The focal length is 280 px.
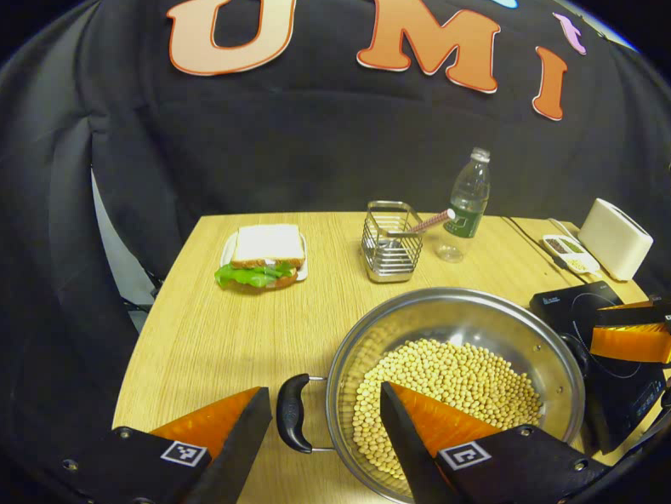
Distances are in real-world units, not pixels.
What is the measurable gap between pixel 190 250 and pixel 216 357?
0.261 metres

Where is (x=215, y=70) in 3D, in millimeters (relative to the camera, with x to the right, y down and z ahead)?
(-245, -441, 411)

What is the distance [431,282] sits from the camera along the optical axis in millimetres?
419

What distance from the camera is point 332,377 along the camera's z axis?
19.7cm

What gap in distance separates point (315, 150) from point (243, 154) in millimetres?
163

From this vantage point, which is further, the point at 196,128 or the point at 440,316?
the point at 196,128

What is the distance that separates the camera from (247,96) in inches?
18.56

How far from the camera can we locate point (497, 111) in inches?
19.04

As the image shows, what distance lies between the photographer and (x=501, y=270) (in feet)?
1.478

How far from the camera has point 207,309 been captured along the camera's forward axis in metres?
0.340

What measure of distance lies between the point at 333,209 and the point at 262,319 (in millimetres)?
408

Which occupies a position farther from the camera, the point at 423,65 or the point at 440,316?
the point at 423,65

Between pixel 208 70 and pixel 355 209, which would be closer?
pixel 208 70

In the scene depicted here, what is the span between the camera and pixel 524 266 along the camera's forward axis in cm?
46.4

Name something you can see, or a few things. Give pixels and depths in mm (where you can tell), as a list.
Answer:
- wooden table (204, 334): 304 mm
- steel pot (459, 317): 297 mm
- plate (304, 272): 413 mm
- water bottle (468, 202)
- wire caddy (391, 244)

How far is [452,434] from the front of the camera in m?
0.077

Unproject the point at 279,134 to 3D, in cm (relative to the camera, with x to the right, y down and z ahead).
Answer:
(-11.9, -29.1, 53.6)

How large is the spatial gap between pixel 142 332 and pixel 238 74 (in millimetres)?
568
